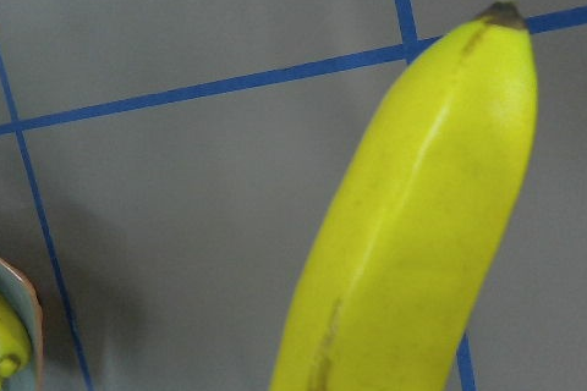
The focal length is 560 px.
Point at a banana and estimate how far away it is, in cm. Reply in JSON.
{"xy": [411, 231], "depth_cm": 12.0}
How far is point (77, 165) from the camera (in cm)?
52.9
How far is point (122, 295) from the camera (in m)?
0.540
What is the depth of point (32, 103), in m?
0.537
